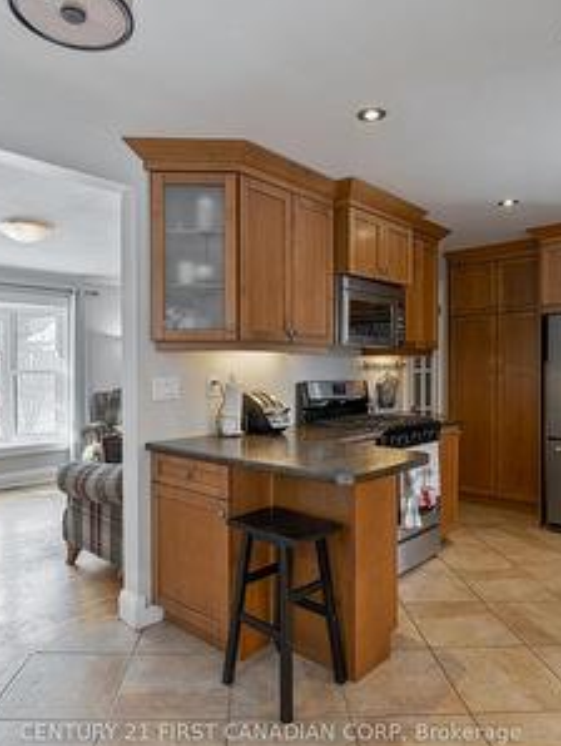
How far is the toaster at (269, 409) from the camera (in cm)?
316.6
